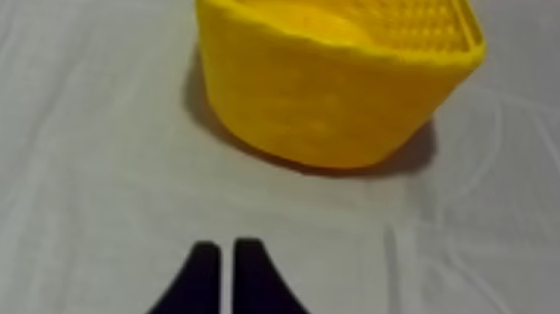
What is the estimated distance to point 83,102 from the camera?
370 mm

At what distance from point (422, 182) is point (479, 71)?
180mm

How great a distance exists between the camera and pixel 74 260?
290mm

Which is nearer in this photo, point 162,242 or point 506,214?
point 162,242

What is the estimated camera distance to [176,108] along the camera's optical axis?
1.269 feet

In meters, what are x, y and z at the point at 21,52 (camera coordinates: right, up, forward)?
(-0.191, 0.078, 0.390)

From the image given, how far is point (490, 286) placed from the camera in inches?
13.61

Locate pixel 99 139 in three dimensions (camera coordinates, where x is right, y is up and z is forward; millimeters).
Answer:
(-114, 11, 351)

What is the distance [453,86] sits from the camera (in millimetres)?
330

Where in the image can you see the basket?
(335, 30)

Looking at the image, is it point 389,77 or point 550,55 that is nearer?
point 389,77

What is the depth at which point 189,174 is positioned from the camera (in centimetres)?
34.9

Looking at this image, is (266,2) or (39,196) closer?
(39,196)

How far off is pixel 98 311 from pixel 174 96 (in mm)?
173

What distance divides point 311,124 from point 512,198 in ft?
0.584

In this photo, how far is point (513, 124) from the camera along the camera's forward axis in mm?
472

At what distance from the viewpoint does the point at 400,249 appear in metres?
0.349

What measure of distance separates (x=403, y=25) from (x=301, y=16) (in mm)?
90
